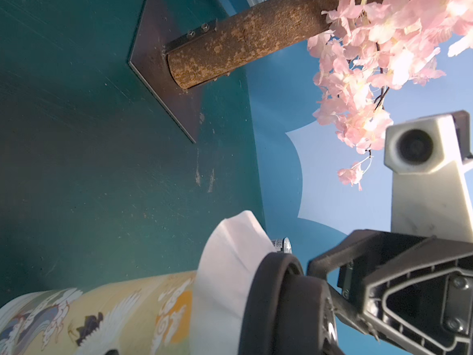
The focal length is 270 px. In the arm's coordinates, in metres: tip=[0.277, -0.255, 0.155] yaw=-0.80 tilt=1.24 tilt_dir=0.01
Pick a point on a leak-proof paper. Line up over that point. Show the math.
Leak-proof paper: pixel (216, 312)
Where the gripper would land: (48, 322)
Gap right in the image ≈ -0.016 m (as if seen from straight overhead; perspective puts the point's pixel right of the landing spot)
Gap up in the image ≈ 0.010 m
Image right, in the arm's axes = (cos(yaw), sin(yaw)) = (cos(-0.80), sin(-0.80)) = (0.697, -0.717)
Image up, in the arm's axes = (-sin(yaw), cos(yaw)) = (0.717, 0.697)
Move = gap right × image right + gap up × image up = -0.016 × (0.697, -0.717) + 0.010 × (0.717, 0.697) = (-0.004, 0.018) m
Goal = tip + move = (0.277, -0.255) + (-0.004, 0.018) = (0.273, -0.237) m
Distance to move = √((-0.004)² + 0.018²) = 0.018 m
Lined up before the move (within 0.02 m)? 0.018 < 0.02, so yes
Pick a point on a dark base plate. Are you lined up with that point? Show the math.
Dark base plate: pixel (160, 72)
Where the gripper would land: (48, 322)
Gap right in the image ≈ 0.124 m
Gap up in the image ≈ 0.241 m
Image right, in the arm's axes = (cos(yaw), sin(yaw)) = (cos(-0.80), sin(-0.80)) = (0.697, -0.717)
Image up, in the arm's axes = (-sin(yaw), cos(yaw)) = (0.717, 0.697)
Move = gap right × image right + gap up × image up = 0.124 × (0.697, -0.717) + 0.241 × (0.717, 0.697) = (0.259, 0.079) m
Goal = tip + move = (0.277, -0.255) + (0.259, 0.079) = (0.536, -0.176) m
Distance to move = √(0.259² + 0.079²) = 0.271 m
Lined up (within 0.02 m)? 0.271 ≥ 0.02, so no
